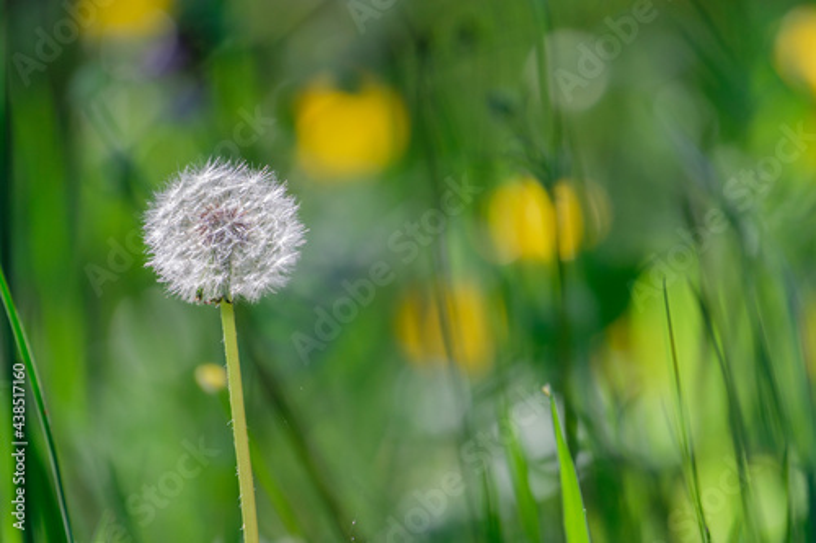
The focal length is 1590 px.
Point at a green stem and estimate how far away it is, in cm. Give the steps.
Location: (239, 424)
Edges: (226, 300), (252, 542)
Apparent size = √((252 − 226)² + (542 − 300)²) = 243 px
Physical size ≈ 6.3 cm
Distance from the camera = focal length × physical size ÷ apparent size = 1590 × 6.3 ÷ 243 = 41.2 cm
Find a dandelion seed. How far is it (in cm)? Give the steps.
Location: (224, 233)
Edges: (146, 242), (302, 225)
Apparent size = √((302 − 146)² + (242 − 225)²) = 157 px
Physical size ≈ 4.5 cm
Distance from the camera = focal length × physical size ÷ apparent size = 1590 × 4.5 ÷ 157 = 45.6 cm
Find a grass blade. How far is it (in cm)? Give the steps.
Location: (686, 429)
Edges: (663, 279), (702, 540)
Apparent size = √((702 − 663)² + (540 − 279)²) = 264 px
Physical size ≈ 8.3 cm
Distance from the camera = focal length × physical size ÷ apparent size = 1590 × 8.3 ÷ 264 = 50.0 cm
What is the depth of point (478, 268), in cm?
76.1
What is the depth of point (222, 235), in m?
0.443
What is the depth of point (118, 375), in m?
0.742
